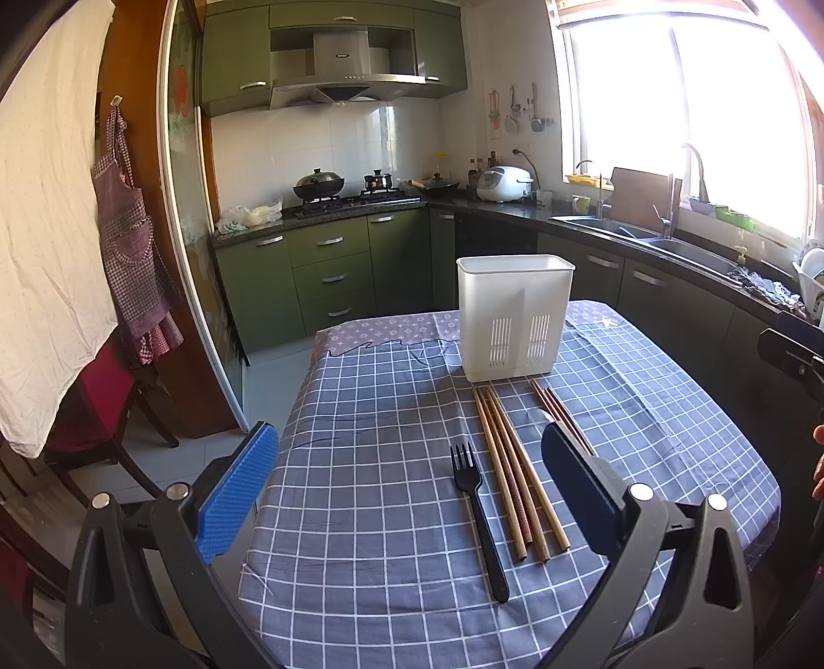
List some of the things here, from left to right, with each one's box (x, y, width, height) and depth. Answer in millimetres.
1. black gas stove: [295, 189, 126, 28]; 1823 mm
2. black fork: [451, 444, 59, 159]; 286 mm
3. white plastic container: [457, 255, 118, 128]; 366 mm
4. wooden chopstick: [472, 387, 55, 173]; 210 mm
5. white rice cooker: [477, 166, 57, 37]; 1543 mm
6. wooden chopstick: [479, 391, 54, 154]; 261 mm
7. wooden chopstick: [486, 388, 65, 173]; 218 mm
8. wooden chopstick: [491, 388, 80, 164]; 293 mm
9. wooden chopstick: [529, 379, 67, 77]; 362 mm
10. wooden cutting board: [610, 167, 58, 66]; 1081 mm

